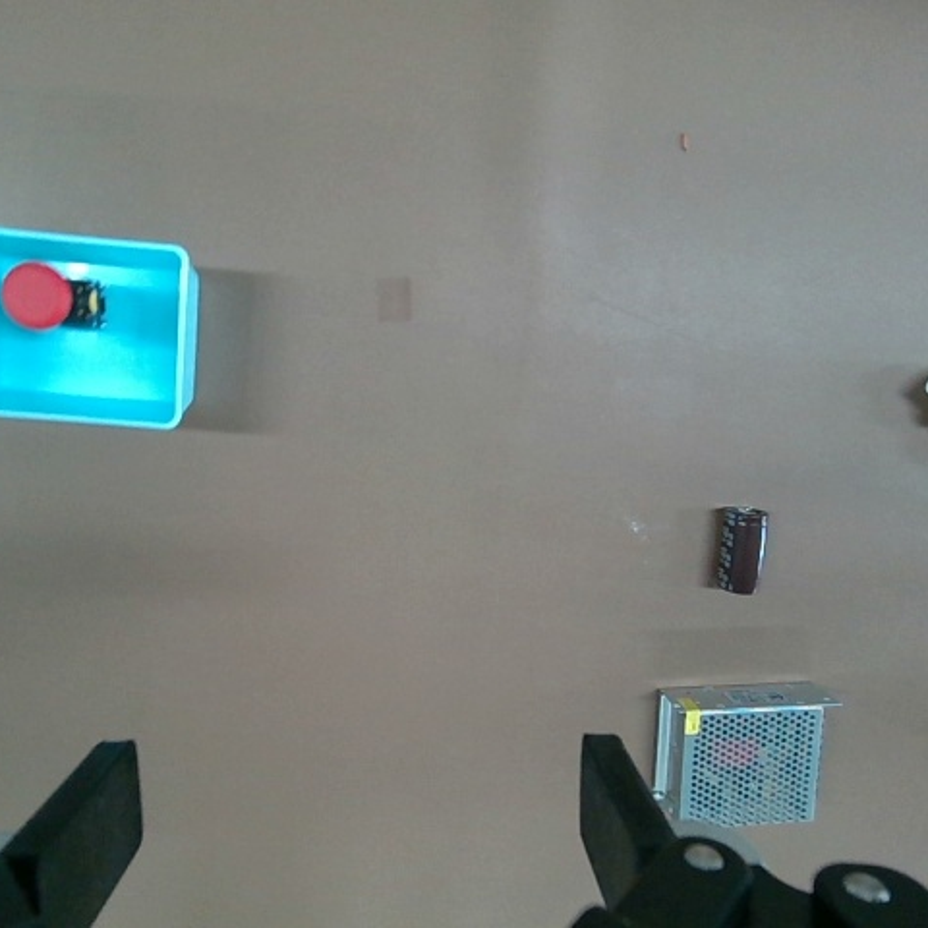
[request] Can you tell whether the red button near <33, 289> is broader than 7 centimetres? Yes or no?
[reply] No.
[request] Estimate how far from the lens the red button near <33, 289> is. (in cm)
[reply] 42.5 centimetres.
